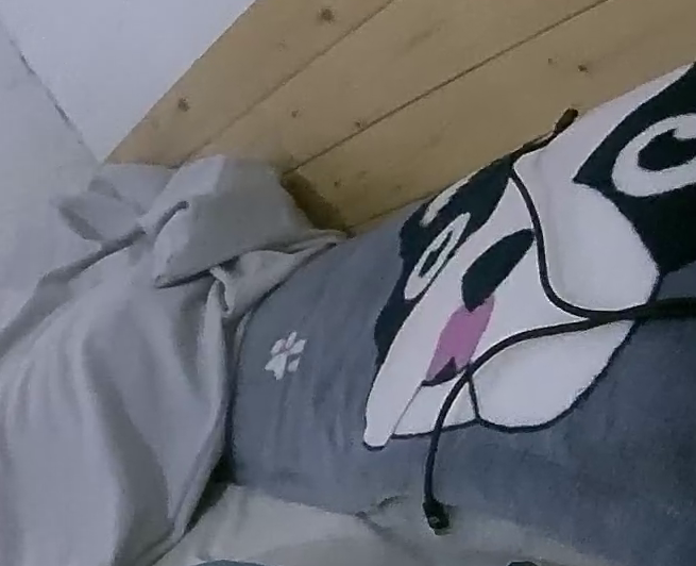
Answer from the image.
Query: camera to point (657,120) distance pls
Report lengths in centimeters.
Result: Somewhere near 38.8 centimeters.
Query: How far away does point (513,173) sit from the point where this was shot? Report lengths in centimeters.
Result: 50.3 centimeters.
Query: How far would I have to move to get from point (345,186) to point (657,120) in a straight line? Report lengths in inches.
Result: About 22.9 inches, straight-line.
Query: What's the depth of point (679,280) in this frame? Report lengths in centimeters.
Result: That's 30.8 centimeters.
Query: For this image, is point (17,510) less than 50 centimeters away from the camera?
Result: No.
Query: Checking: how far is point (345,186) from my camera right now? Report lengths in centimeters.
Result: Somewhere near 94.5 centimeters.
